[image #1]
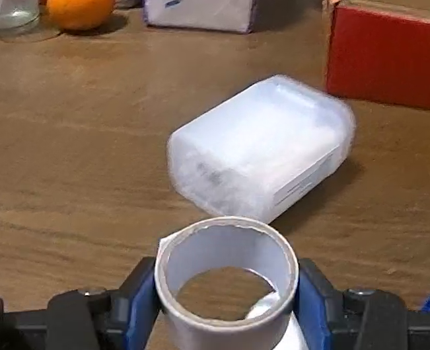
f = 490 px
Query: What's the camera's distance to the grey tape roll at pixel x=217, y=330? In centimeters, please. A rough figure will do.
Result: about 12 centimeters
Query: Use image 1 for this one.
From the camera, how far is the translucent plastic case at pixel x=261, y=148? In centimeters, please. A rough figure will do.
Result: about 24 centimeters
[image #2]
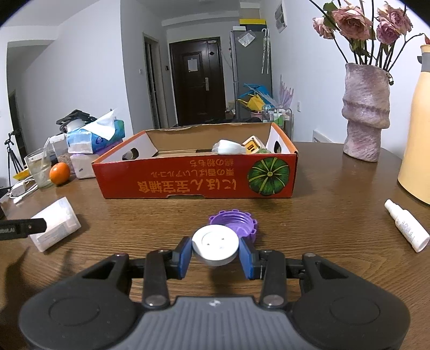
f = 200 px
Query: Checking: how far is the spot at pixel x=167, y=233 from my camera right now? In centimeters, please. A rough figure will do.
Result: about 24 centimeters
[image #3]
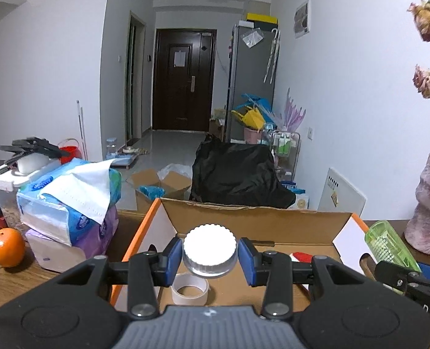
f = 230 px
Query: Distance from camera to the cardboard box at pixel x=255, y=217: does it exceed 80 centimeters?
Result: no
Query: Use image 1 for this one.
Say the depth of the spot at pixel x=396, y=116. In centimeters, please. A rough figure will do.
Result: about 34 centimeters
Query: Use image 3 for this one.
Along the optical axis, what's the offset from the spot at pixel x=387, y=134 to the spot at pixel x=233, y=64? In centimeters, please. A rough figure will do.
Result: about 177 centimeters
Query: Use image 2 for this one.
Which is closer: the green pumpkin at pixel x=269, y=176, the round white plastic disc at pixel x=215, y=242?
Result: the round white plastic disc
